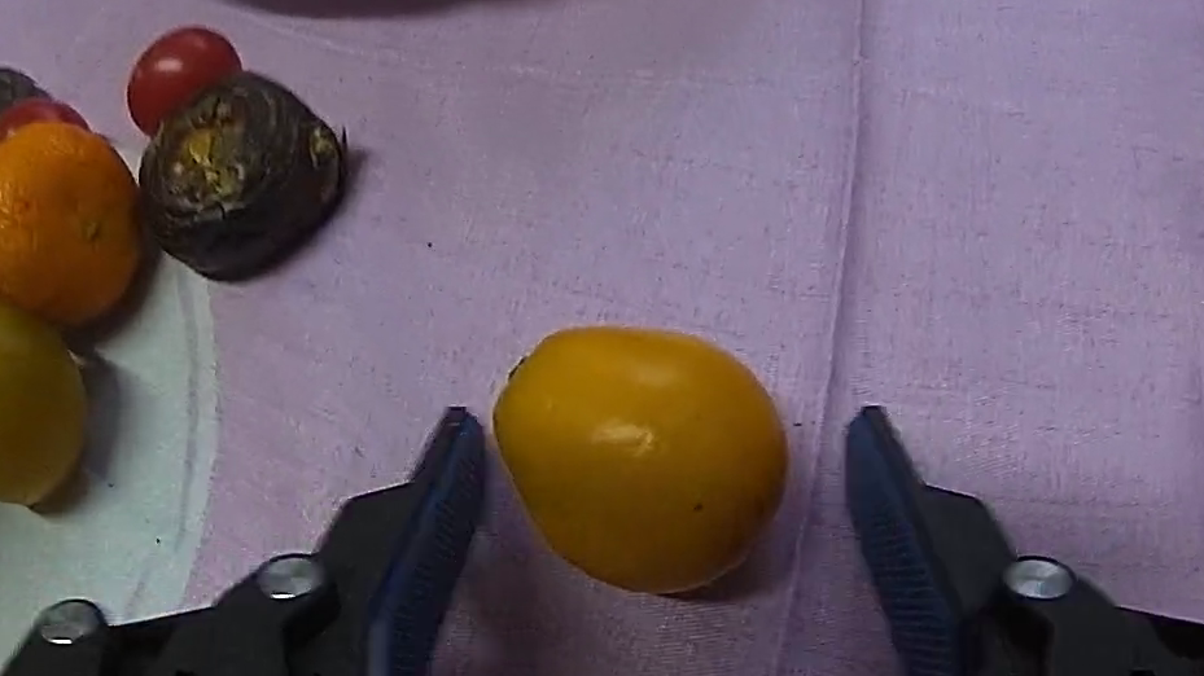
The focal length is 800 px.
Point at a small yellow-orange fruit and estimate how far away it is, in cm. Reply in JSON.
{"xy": [642, 457], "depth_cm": 9.6}
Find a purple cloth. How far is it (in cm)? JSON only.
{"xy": [1119, 118], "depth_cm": 15.8}
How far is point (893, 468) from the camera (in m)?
0.099
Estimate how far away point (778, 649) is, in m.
0.107
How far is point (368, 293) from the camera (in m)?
0.147
